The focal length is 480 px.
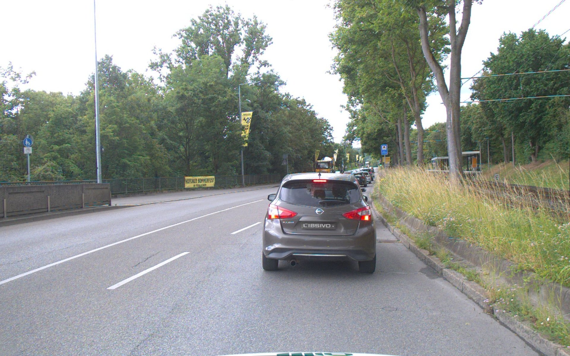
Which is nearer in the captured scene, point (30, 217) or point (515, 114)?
point (30, 217)

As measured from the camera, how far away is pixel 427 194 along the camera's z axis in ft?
39.1

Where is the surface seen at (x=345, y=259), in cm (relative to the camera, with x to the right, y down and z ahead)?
(80, 116, 692)

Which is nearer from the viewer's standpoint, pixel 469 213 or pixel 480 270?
pixel 480 270

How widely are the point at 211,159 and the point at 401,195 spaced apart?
127 ft

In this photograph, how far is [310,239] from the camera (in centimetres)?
692

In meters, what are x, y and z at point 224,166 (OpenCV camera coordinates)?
(-6.30, -0.76, 46.62)

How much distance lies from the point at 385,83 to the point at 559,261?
2310cm

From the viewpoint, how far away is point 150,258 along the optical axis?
28.2 ft

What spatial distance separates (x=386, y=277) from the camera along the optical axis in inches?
281

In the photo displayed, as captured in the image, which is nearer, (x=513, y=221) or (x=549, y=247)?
(x=549, y=247)

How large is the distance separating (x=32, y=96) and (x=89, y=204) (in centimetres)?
1568

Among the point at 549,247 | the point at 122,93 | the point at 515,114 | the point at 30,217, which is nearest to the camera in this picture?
the point at 549,247

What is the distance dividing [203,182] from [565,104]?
32.8 m

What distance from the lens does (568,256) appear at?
5269 mm

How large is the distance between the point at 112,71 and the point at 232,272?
35.9m

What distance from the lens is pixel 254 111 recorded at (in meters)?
56.7

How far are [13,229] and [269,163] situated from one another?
4745 cm

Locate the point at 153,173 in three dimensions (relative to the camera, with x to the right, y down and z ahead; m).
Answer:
(-11.39, -0.11, 40.09)

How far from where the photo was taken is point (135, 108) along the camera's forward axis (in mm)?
41195

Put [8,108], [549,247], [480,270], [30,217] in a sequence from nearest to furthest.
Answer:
[549,247], [480,270], [30,217], [8,108]

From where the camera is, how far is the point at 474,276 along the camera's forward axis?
20.3 feet

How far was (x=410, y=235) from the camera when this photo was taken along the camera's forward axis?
10061 millimetres
